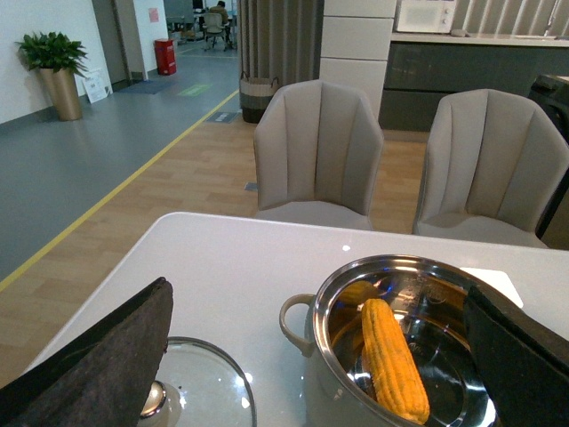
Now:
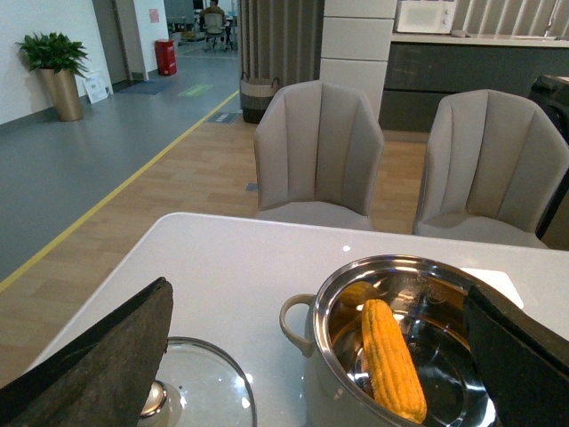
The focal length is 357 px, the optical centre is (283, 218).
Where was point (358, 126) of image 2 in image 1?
[358, 126]
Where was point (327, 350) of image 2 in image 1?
[327, 350]
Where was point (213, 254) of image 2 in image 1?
[213, 254]
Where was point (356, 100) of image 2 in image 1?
[355, 99]
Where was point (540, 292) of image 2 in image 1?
[539, 291]
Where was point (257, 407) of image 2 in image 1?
[257, 407]
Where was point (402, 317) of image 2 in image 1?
[402, 316]
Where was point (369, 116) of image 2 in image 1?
[369, 115]
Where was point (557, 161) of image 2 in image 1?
[557, 160]
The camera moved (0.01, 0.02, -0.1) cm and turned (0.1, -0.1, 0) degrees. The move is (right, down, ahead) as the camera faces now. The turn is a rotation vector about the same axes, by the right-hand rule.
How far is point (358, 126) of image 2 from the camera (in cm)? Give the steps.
In image 1: (358, 126)
Lens distortion: small
Without the rotation = (358, 126) rotated by (-0.1, 0.1, 0) degrees = (359, 127)
Shift in x = 359 - 358 = 1 px, too small to triangulate
Depth: about 131.3 cm
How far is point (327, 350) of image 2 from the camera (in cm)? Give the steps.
In image 1: (327, 350)
Lens distortion: small
Without the rotation = (327, 350) rotated by (-0.1, 0.1, 0) degrees = (328, 351)
Shift in x = 328 - 327 = 1 px, too small to triangulate
Depth: about 35.3 cm
